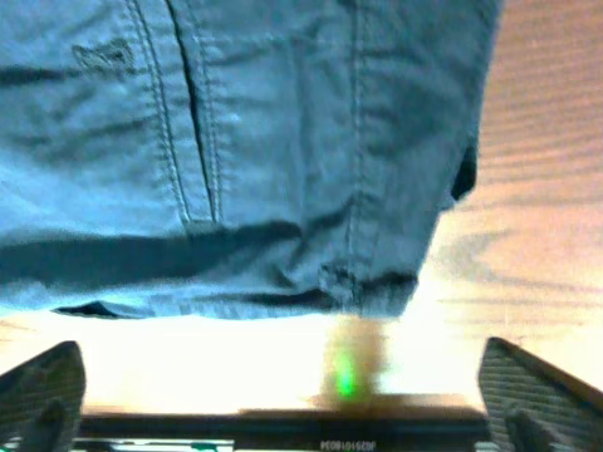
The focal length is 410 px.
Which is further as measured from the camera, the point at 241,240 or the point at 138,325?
the point at 138,325

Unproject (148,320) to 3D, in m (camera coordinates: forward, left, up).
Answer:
(0.278, 0.106, -0.066)

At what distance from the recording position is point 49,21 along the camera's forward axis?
0.149m

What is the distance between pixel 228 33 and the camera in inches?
5.88

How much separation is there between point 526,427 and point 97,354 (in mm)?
315

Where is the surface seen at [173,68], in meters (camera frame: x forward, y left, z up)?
(0.155, 0.050, 0.061)

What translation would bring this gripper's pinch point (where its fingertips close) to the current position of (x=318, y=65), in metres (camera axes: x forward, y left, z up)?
(0.060, -0.012, 0.095)

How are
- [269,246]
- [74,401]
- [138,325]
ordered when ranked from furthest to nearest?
1. [138,325]
2. [269,246]
3. [74,401]

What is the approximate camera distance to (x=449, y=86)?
15.6cm

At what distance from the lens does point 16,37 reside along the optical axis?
153mm

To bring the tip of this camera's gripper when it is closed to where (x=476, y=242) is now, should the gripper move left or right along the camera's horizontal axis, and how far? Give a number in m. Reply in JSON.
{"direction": "right", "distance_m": 0.097}

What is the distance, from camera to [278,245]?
192 mm

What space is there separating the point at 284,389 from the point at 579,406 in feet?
0.938

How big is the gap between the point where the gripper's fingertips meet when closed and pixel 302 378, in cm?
23.7

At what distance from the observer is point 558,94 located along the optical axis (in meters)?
0.167

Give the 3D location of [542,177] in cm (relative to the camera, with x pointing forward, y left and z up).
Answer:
(19.1, -11.0, 2.2)

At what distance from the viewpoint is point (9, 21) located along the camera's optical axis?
15.0 centimetres

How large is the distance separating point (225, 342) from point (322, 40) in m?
0.214

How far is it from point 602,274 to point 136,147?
0.816 ft

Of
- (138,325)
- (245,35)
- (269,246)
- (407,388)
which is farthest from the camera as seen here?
(407,388)

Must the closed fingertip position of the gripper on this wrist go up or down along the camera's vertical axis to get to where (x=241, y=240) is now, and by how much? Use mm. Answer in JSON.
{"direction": "up", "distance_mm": 28}

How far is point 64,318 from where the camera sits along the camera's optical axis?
281 millimetres

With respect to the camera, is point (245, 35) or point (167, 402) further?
point (167, 402)

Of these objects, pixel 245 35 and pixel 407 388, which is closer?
pixel 245 35

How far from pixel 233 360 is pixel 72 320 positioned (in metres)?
0.120

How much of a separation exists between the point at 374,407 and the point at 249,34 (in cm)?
30.2

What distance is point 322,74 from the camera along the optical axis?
15.7cm
